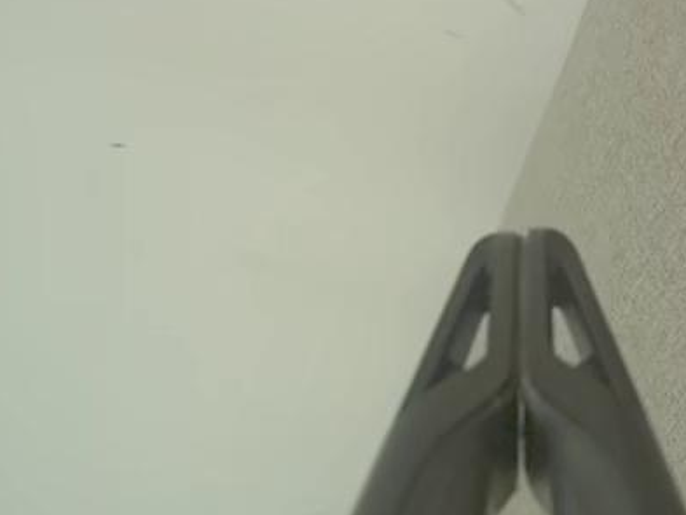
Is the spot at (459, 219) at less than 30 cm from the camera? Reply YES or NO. NO
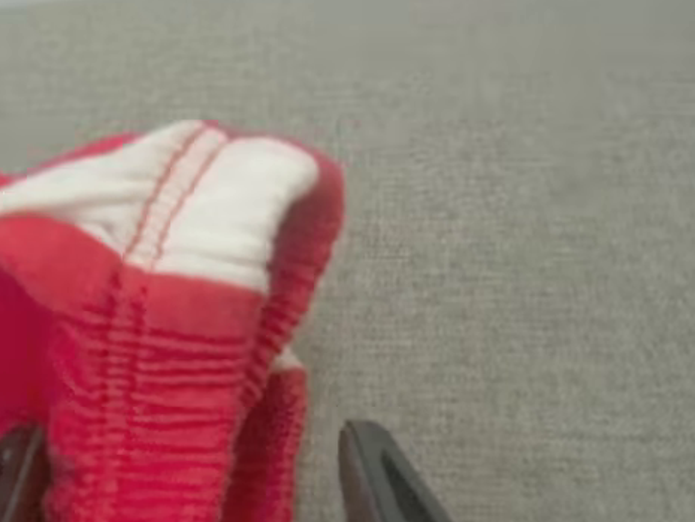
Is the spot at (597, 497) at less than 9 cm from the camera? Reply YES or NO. NO
